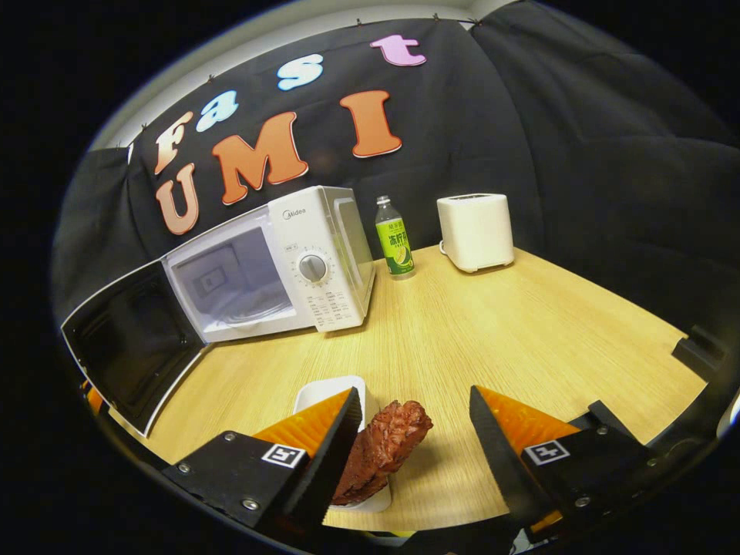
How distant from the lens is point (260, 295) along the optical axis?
41.5 cm

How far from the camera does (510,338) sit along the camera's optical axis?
240 millimetres

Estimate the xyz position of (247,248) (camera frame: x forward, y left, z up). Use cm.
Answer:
(36.9, 20.7, 5.5)

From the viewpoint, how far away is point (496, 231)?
38.3cm

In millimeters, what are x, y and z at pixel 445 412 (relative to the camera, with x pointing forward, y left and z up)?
(178, -62, -136)

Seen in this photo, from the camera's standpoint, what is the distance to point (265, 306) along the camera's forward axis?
429mm

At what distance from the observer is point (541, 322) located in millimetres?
243

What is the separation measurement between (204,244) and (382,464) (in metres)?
0.434

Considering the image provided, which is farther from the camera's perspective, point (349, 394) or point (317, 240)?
point (317, 240)

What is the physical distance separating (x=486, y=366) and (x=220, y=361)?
46.7cm

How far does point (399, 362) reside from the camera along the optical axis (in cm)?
27.0

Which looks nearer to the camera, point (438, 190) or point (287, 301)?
point (287, 301)

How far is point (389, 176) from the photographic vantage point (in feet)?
2.196

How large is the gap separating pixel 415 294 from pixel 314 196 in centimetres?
26.2

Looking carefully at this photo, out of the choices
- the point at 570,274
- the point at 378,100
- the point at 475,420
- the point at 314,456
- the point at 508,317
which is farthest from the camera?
the point at 378,100

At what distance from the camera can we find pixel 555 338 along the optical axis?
20.7cm

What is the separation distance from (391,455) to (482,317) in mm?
255

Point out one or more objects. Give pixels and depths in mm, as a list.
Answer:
- white toaster [475,231]: 392 mm
- microwave [287,262]: 328 mm
- white dish [326,389]: 198 mm
